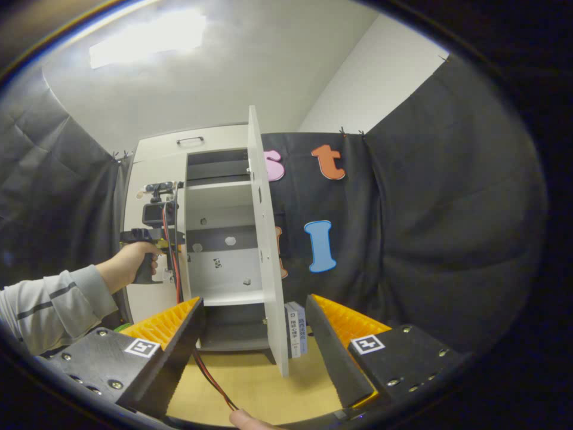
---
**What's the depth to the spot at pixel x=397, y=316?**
84.6 centimeters

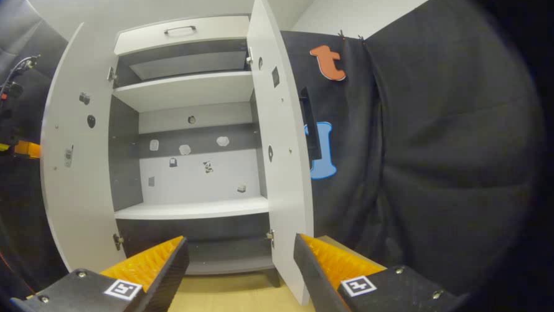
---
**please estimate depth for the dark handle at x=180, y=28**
52.3 centimeters

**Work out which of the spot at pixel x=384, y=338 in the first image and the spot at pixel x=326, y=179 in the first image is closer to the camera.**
the spot at pixel x=384, y=338 in the first image

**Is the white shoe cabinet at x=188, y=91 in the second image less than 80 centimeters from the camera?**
yes

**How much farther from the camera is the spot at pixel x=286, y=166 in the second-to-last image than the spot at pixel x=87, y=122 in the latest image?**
83.2 centimeters

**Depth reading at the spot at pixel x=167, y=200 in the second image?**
71.2 centimeters

